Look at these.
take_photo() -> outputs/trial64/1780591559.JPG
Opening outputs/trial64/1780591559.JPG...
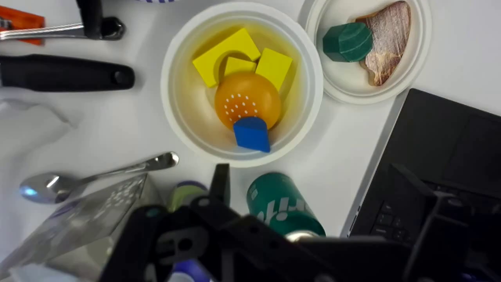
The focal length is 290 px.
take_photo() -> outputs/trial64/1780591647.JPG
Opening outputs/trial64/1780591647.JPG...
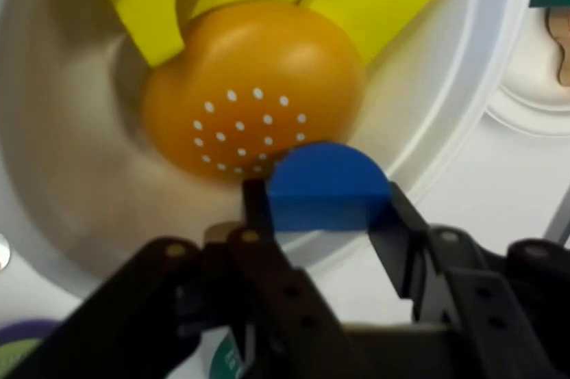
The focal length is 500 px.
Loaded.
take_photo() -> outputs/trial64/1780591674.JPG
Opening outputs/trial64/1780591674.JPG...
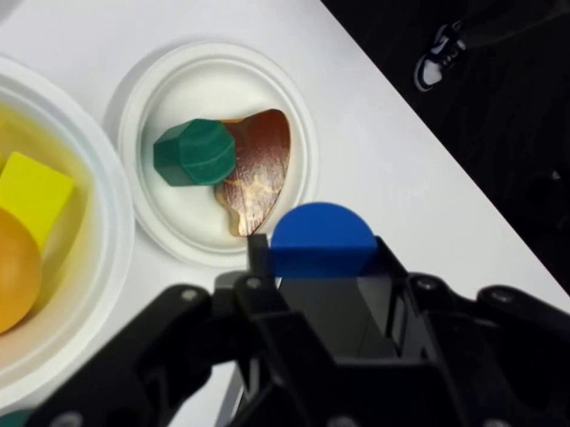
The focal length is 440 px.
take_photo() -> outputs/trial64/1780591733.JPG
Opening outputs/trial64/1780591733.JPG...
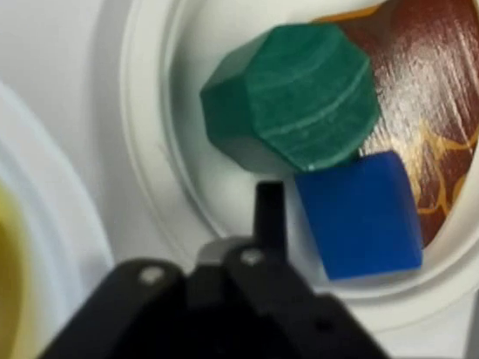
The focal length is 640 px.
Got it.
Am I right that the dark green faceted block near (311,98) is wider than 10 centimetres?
no

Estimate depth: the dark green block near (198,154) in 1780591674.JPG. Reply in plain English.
Around 25.0 centimetres.

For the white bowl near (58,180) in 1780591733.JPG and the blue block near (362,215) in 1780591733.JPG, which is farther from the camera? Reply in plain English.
It would be the blue block.

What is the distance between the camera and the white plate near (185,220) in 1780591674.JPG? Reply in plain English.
Roughly 29.0 centimetres.

